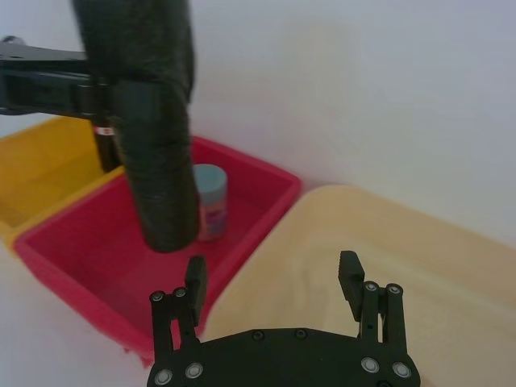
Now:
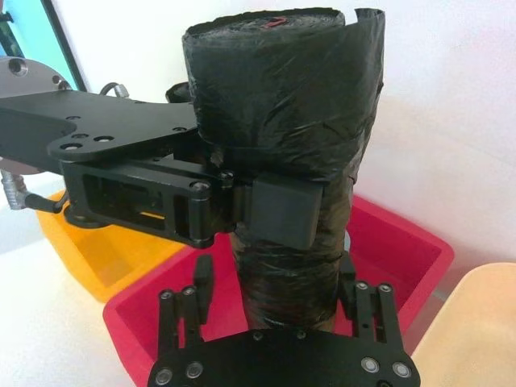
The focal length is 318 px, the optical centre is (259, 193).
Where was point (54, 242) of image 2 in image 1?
out of view
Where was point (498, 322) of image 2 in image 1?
[333, 229]
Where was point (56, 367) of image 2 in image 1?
out of view
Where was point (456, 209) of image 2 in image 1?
[300, 150]
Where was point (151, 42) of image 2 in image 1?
[38, 15]
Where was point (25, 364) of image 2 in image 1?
out of view
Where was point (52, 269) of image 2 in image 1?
out of view
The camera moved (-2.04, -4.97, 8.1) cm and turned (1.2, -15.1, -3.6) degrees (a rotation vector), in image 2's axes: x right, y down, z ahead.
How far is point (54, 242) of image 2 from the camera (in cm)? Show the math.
Same point in image 1: out of view, so can't triangulate
Depth ≈ 30.1 cm
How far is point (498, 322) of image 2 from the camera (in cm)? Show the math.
Same point in image 1: (333, 229)
Lens distortion: small
Corrected for the turn = (333, 229) rotated by (-1.2, 15.1, 3.6) degrees = (427, 248)
Parallax in y = 248 - 322 = -74 px
Pixels from centre = 248 - 193 = 55 px
Depth = (focal length × move down - pixels from centre × move ahead) / parallax = (318 × (-4.97) - 55 × 8.1) / (-74) = (-1580.46 - 445.5) / (-74) = -2025.96 / (-74) = 27.4 cm
